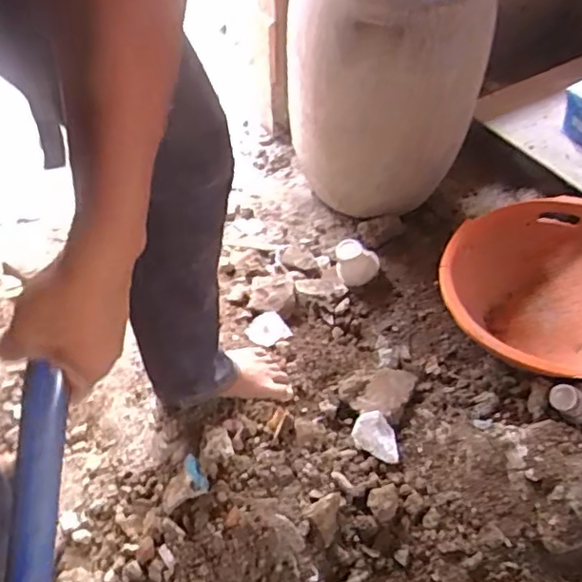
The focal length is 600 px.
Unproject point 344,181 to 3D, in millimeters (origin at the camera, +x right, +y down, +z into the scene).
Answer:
(108, -208, 1202)

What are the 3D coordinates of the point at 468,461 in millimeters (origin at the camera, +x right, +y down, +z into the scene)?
(287, 278, 936)

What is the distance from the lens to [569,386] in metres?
0.92

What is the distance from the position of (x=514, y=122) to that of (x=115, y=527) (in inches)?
48.10

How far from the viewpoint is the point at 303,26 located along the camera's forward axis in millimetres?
1091

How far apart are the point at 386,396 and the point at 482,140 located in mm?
756

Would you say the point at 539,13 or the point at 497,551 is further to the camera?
the point at 539,13

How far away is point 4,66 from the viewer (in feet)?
1.71

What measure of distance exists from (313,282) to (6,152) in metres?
0.77

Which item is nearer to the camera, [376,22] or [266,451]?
[266,451]

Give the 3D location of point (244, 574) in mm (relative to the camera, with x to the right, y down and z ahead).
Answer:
(-62, 389, 786)

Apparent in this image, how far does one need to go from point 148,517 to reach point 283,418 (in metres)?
0.25

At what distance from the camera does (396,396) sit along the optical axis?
3.366 ft

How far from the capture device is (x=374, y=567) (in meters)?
0.87

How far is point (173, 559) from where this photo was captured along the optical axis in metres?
0.79

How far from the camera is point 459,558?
0.87m

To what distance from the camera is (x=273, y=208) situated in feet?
4.59

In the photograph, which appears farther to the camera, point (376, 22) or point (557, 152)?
point (557, 152)

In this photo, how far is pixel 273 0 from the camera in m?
1.29

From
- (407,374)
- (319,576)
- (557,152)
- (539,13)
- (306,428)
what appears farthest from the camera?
(539,13)

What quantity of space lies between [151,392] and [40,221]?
0.56 meters

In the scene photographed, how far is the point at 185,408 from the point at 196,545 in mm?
235

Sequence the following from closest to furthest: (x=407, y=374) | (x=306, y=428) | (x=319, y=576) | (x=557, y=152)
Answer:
(x=319, y=576), (x=306, y=428), (x=407, y=374), (x=557, y=152)
